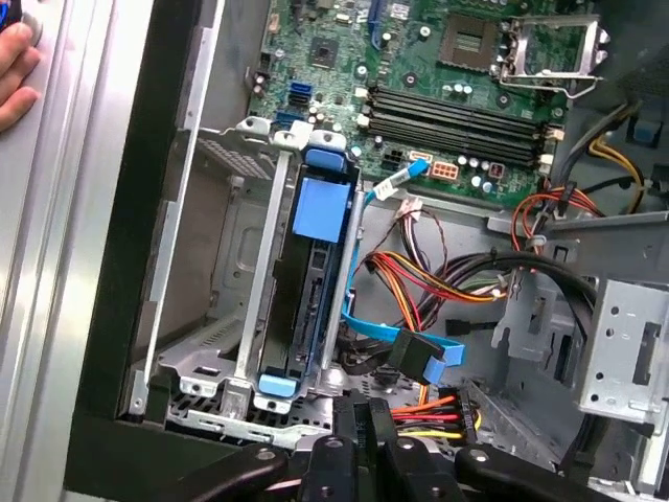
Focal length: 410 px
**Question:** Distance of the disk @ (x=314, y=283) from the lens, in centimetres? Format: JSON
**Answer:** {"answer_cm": 19.2}

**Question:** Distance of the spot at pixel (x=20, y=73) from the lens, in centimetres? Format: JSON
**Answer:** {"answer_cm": 33.2}

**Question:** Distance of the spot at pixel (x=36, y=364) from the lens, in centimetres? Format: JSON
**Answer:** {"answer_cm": 35.0}

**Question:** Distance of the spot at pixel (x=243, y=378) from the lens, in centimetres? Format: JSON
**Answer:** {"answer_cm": 19.2}

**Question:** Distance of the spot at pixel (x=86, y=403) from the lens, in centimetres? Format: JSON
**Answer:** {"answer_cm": 17.4}

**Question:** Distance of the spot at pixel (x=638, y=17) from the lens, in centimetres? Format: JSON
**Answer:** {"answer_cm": 26.7}

